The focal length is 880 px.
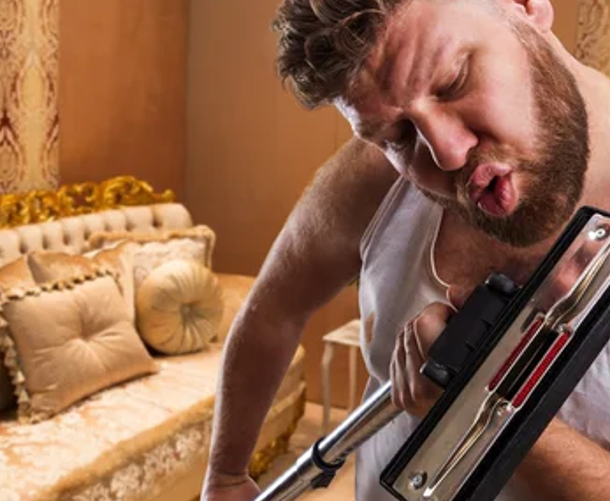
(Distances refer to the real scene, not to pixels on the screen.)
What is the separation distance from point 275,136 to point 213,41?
0.58m

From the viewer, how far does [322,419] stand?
381cm

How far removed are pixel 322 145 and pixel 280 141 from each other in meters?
0.23

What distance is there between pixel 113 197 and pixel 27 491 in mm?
1776

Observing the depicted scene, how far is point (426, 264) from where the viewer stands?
88cm

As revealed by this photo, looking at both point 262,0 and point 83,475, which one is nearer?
point 83,475

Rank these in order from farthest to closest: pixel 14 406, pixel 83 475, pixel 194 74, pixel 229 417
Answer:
pixel 194 74 > pixel 14 406 > pixel 83 475 > pixel 229 417

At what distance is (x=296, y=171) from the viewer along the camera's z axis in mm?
4217

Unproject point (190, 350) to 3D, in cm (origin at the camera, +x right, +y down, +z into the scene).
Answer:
(-42, 37, 331)

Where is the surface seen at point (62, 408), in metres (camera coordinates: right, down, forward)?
(-0.72, 0.47, 2.68)

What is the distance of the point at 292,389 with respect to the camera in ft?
11.5

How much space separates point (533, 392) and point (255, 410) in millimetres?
634

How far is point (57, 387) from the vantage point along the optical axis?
105 inches

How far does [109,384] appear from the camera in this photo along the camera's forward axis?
287cm

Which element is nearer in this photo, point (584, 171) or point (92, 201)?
point (584, 171)

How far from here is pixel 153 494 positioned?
2.61 meters

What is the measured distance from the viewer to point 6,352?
2.65 metres

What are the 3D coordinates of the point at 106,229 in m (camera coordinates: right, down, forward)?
(-0.79, -0.08, 3.55)

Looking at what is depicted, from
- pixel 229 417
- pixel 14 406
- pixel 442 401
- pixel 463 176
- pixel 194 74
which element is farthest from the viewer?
pixel 194 74

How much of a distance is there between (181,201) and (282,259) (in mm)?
3529

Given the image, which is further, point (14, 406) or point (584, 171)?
point (14, 406)

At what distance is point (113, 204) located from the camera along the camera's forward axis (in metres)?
3.75

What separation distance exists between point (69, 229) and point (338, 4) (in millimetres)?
2790
